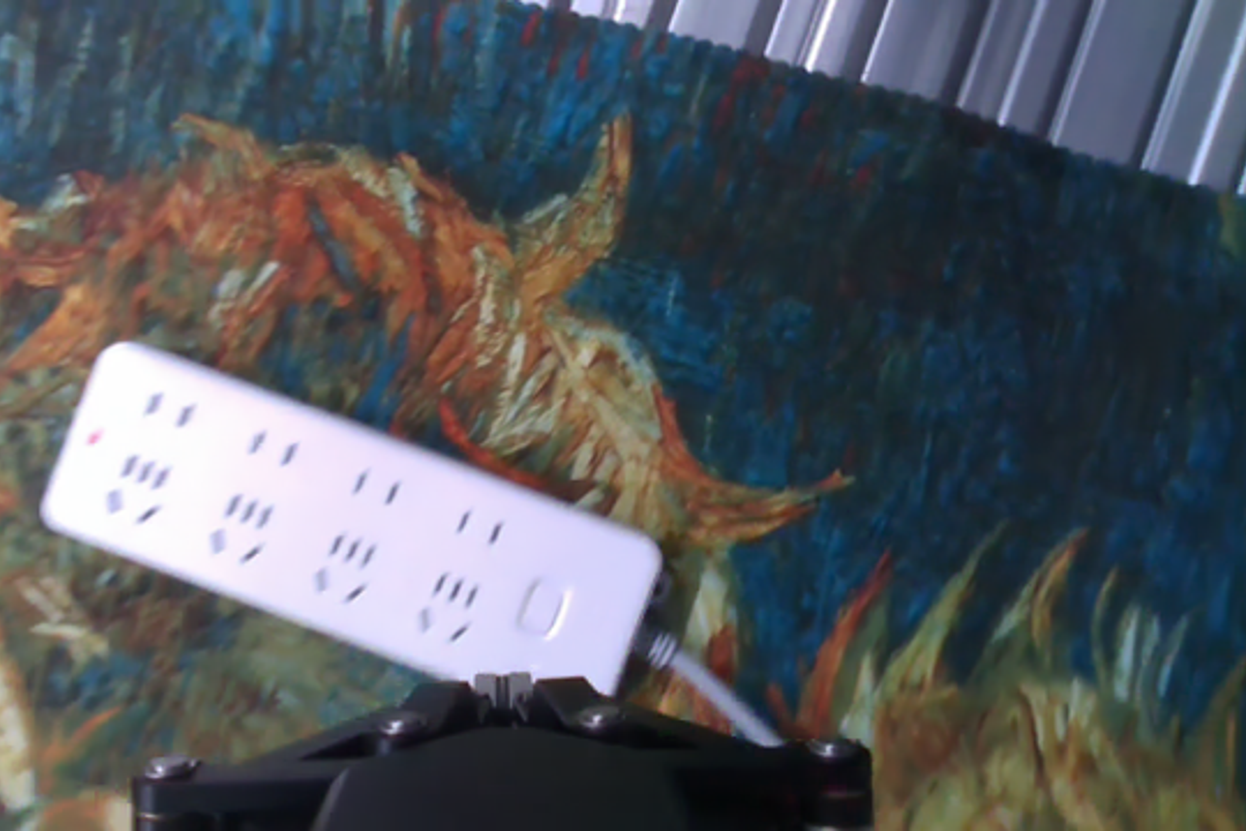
length (the power strip): 9 inches.
lens-to-power strip distance: 16 inches.
the power strip width estimate: 3 inches.
